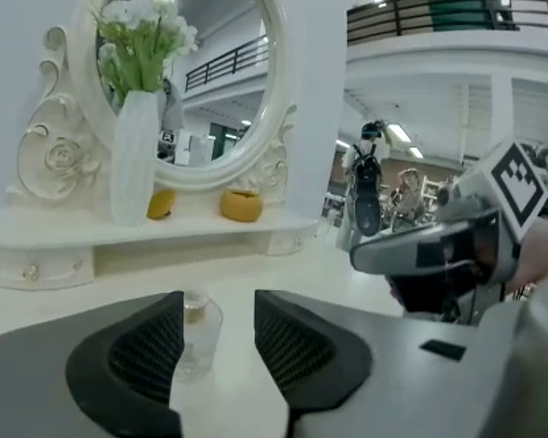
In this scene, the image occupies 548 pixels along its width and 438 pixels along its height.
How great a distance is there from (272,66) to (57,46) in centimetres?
52.6

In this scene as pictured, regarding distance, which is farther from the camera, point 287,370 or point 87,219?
point 87,219

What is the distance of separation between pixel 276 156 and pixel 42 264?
578 millimetres

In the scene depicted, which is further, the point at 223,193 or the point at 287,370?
the point at 223,193

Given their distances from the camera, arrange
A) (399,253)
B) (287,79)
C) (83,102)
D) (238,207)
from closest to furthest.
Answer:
1. (399,253)
2. (83,102)
3. (238,207)
4. (287,79)

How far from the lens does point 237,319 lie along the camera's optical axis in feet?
0.941

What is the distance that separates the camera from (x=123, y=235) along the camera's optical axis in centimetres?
23.5

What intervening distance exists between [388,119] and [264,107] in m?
4.901

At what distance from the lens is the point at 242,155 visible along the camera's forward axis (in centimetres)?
47.2

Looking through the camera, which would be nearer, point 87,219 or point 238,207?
point 87,219

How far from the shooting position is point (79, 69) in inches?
6.38

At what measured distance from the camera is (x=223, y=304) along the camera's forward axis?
30.9cm

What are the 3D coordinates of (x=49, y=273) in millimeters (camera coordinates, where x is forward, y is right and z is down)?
(162, -297, 91)

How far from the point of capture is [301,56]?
544mm

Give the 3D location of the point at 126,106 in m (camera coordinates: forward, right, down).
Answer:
(0.200, -0.200, -0.159)

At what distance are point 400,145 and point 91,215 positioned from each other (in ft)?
18.069

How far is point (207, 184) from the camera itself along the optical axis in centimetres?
42.6

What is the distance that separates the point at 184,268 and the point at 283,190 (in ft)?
1.256

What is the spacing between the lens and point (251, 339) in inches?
10.28

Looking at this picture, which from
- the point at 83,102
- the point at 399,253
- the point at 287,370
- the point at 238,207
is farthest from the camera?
the point at 238,207

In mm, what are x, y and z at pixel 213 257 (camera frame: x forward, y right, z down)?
(430, -132, 90)

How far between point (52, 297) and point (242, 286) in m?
0.315

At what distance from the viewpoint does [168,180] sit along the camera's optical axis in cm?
35.1
